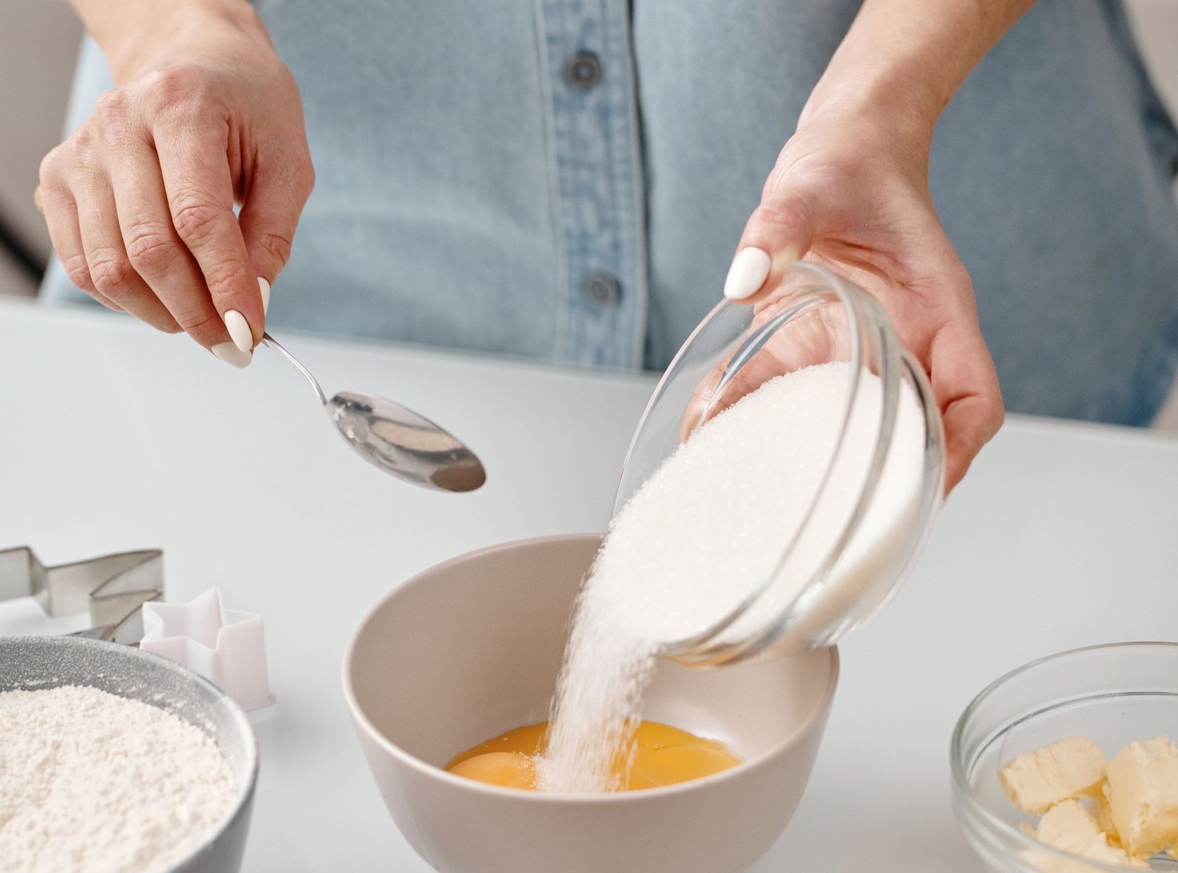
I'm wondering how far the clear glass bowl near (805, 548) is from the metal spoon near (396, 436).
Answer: 0.238 meters
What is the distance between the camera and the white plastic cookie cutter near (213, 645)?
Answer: 0.568 meters
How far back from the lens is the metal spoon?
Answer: 0.648 meters
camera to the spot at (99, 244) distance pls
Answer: 0.608 meters
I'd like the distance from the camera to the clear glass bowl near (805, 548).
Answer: 0.449 meters
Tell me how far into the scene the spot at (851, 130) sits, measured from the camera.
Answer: 0.590 meters
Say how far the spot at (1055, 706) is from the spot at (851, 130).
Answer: 0.203 meters
